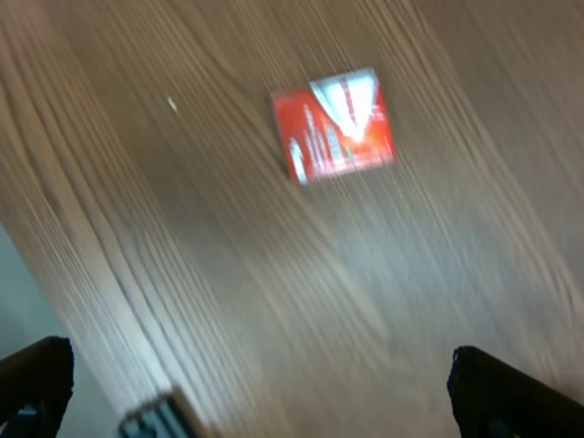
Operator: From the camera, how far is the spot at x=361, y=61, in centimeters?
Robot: 35.3
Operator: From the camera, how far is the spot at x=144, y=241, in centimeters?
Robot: 35.4
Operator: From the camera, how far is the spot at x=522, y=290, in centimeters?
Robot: 36.6
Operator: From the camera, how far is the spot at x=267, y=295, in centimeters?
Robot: 35.9
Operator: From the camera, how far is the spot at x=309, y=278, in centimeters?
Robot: 36.0
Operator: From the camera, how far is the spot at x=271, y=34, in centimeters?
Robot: 35.0
